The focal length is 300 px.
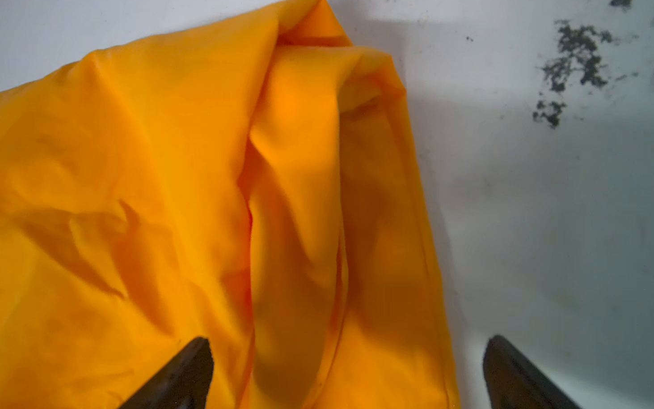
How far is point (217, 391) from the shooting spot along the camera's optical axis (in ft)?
0.410

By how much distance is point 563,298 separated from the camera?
11.6cm

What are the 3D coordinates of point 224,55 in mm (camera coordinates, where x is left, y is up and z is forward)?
(35, 49, 104)

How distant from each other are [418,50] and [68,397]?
22.2 centimetres

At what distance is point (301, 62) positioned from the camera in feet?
0.326

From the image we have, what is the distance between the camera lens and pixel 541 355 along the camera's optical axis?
118 mm

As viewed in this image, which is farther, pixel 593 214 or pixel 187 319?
pixel 187 319

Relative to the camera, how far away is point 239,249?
0.365ft

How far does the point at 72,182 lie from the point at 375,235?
0.155 meters

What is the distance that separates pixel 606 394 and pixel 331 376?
0.106m

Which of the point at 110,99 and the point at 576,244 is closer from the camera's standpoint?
the point at 576,244

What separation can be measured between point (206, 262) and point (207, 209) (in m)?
0.018

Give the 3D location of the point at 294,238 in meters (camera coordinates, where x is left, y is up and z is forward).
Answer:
(0.011, -0.011, 0.110)

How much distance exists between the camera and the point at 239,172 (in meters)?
0.105

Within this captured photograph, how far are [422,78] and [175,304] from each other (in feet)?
0.511

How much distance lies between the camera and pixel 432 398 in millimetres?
125

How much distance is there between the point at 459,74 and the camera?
5.32 inches

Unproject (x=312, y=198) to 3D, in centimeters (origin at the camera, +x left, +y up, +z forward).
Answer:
(0.4, 0.2, 10.3)

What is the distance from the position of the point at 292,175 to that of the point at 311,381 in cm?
7.2

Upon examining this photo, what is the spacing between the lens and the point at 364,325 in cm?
13.2

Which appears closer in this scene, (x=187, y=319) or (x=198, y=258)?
(x=198, y=258)
